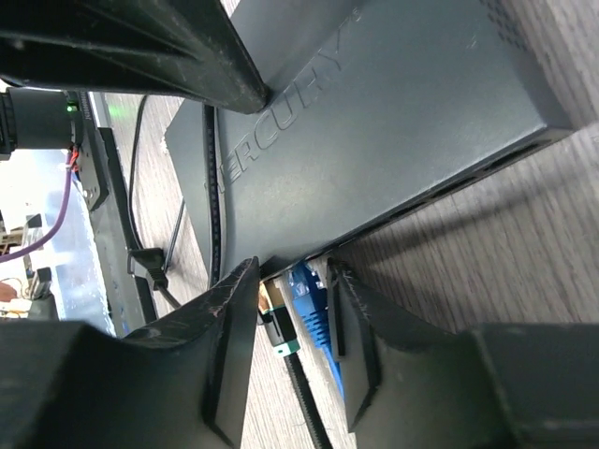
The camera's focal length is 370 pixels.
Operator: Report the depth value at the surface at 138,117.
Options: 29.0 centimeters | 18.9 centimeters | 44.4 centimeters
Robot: 29.0 centimeters
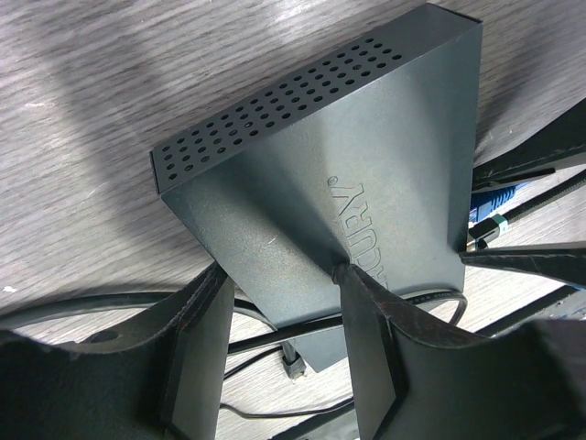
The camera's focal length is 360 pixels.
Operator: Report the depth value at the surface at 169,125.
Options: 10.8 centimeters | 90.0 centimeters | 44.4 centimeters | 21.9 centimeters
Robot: 10.8 centimeters
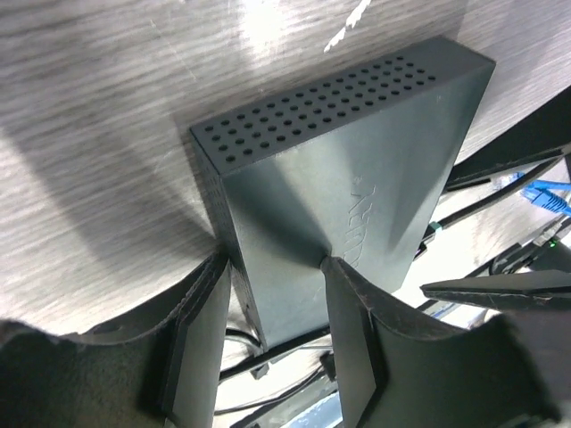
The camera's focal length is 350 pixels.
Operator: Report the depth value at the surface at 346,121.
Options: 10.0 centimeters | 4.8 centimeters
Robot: 10.0 centimeters
